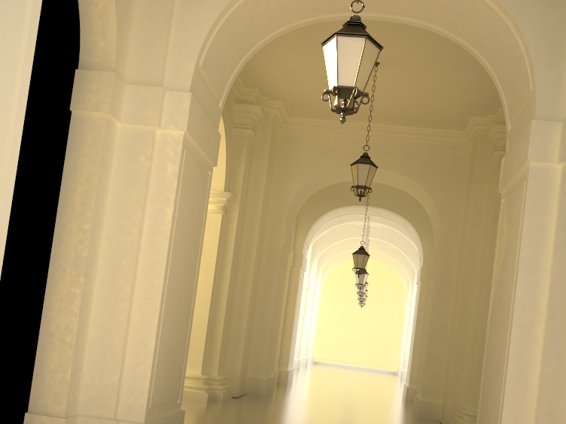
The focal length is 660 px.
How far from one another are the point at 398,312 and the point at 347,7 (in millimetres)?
34241

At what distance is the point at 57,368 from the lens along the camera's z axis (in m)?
6.52

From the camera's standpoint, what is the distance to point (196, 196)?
7939mm

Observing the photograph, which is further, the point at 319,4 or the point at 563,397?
the point at 319,4

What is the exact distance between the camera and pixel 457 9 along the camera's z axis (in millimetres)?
7839

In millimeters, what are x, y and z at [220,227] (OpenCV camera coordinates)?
(-1292, 327, 13615)

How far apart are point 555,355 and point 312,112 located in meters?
10.0

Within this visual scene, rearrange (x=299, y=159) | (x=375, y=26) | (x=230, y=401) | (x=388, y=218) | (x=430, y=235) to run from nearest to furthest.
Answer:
1. (x=375, y=26)
2. (x=230, y=401)
3. (x=299, y=159)
4. (x=430, y=235)
5. (x=388, y=218)

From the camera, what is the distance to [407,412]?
1559cm

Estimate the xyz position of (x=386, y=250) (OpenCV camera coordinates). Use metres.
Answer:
(5.10, 1.93, 32.55)

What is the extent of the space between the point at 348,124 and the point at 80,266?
395 inches

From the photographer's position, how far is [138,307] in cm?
695

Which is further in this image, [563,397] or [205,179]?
[205,179]

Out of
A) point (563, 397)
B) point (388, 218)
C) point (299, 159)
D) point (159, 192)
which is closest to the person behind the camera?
point (563, 397)

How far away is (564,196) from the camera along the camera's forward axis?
653 cm

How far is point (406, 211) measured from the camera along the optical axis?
781 inches

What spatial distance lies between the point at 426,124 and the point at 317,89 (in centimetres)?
285

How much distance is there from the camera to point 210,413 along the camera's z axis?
1104 cm

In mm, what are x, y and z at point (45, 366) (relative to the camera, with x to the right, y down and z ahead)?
(-2412, 1564, 6537)

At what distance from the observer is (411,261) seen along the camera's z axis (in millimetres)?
28510

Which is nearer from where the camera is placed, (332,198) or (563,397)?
(563,397)

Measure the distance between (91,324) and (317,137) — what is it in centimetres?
994

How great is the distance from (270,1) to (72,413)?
16.8 feet
